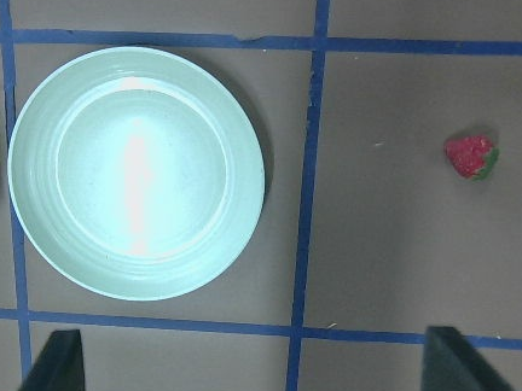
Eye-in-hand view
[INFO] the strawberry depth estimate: 40.6 cm.
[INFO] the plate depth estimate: 44.5 cm.
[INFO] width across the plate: 19.6 cm.
